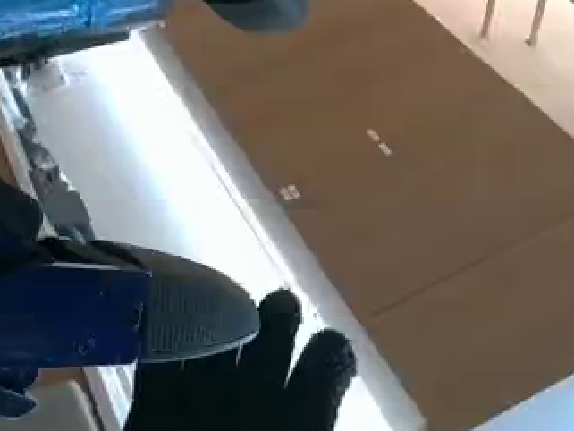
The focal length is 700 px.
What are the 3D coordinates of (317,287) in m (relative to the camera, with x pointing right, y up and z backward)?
(0.084, -0.212, -2.194)

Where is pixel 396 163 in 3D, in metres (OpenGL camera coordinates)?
(0.352, 0.175, -2.399)

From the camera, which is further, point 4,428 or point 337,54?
point 337,54

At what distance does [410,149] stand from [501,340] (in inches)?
27.22

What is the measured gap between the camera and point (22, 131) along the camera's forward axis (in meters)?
2.77

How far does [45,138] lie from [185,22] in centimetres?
75.9

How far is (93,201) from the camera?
2.62 meters

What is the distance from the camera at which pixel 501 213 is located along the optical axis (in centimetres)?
228.1

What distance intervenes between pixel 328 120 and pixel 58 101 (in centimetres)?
120.5

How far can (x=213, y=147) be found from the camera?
2.53 metres

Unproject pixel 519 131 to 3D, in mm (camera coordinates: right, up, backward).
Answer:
(760, 285, -2459)

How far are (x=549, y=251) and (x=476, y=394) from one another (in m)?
0.50

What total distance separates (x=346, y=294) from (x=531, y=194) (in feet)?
2.21

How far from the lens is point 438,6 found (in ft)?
10.57

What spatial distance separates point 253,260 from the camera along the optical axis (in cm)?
239.6

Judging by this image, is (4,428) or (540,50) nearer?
(4,428)

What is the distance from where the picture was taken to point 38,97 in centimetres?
292.7

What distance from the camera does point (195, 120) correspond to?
2627 millimetres

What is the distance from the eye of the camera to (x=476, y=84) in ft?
8.48

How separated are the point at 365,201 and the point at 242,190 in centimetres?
41.3

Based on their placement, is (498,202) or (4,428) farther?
(498,202)
